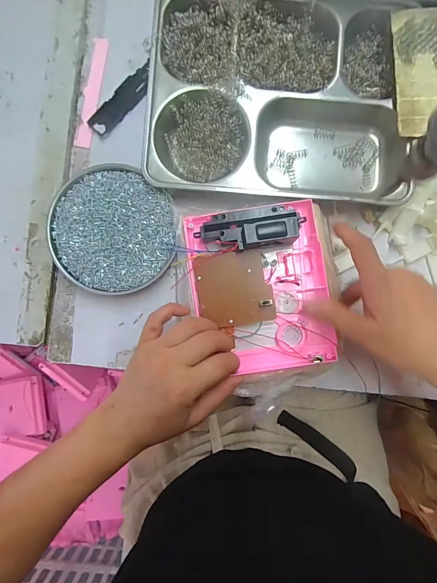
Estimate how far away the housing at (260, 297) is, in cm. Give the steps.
Endpoints: (252, 207), (276, 372)
Actual size ≈ 16.1 cm
Size in the image = √((276 − 252)² + (372 − 207)²) = 167 px
Focal length ≈ 330 px
Depth = focal length × actual size / size in the image = 330 × 16.1 / 167 = 31.8 cm
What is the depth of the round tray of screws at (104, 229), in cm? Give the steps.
Endpoints: (47, 229), (177, 229)
Actual size ≈ 13.9 cm
Size in the image = 177 − 47 = 130 px
Depth = focal length × actual size / size in the image = 330 × 13.9 / 130 = 35.3 cm
